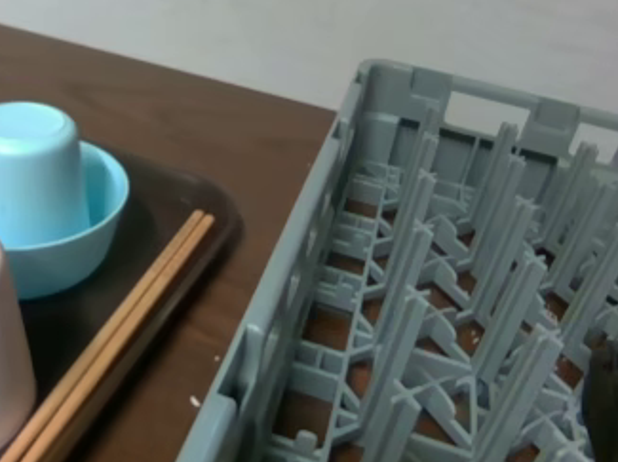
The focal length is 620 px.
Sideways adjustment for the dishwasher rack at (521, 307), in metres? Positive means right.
0.125

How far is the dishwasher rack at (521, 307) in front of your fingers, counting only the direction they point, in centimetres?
17.8

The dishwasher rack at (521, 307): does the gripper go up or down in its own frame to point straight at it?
down

